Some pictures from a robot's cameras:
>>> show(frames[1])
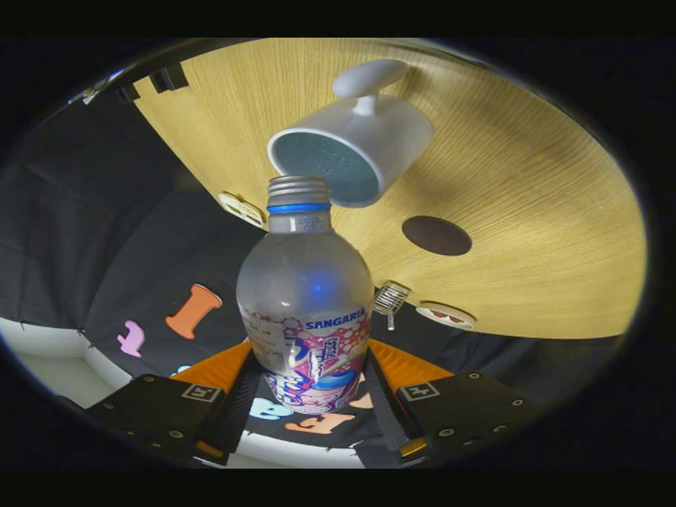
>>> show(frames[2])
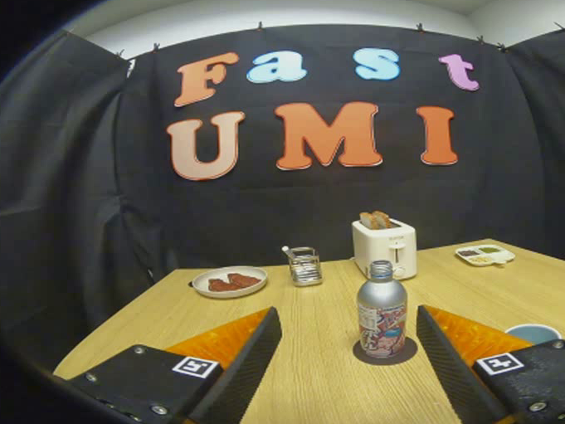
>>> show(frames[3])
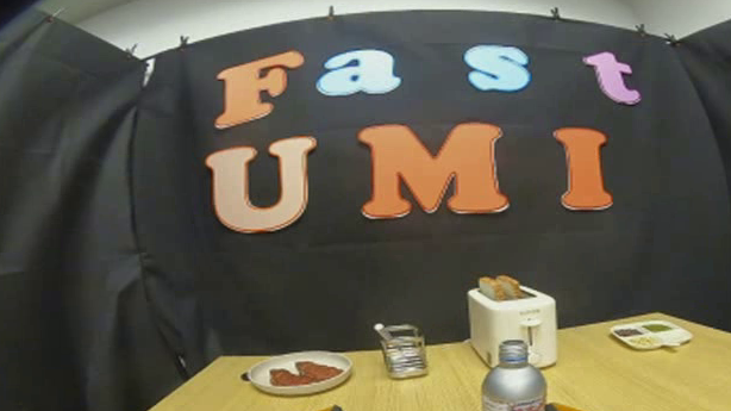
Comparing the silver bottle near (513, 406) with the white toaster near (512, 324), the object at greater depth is the white toaster.
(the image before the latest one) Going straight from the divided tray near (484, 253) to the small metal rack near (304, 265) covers 53.4 centimetres.
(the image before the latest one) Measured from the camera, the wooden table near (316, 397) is 24.8 centimetres away.
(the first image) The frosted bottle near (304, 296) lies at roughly 8.2 centimetres from the camera.
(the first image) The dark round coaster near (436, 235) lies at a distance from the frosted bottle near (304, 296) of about 19.8 centimetres.
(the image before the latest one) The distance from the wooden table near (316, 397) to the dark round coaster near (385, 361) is 11.1 centimetres.
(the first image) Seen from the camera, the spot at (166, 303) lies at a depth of 61.7 centimetres.
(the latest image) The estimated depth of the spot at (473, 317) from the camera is 70.7 centimetres.
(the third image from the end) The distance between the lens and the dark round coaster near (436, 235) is 23.4 centimetres.
